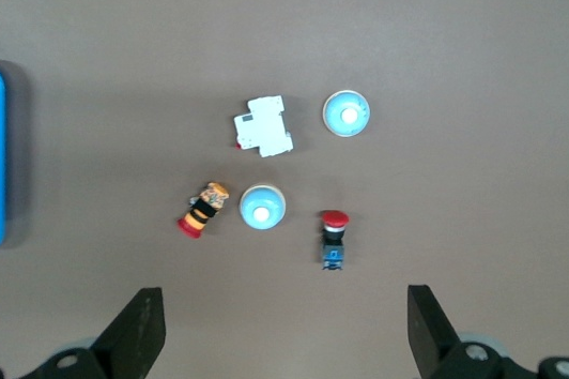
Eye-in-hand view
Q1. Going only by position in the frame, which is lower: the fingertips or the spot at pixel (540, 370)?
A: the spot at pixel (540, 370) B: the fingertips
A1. A: the spot at pixel (540, 370)

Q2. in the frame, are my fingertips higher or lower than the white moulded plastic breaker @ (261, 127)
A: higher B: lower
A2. B: lower

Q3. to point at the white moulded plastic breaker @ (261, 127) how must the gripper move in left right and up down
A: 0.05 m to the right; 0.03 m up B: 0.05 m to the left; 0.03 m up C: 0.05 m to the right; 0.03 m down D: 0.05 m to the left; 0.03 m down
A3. B: 0.05 m to the left; 0.03 m up

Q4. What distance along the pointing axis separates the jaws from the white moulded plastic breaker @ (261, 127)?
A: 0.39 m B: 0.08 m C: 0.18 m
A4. A: 0.39 m

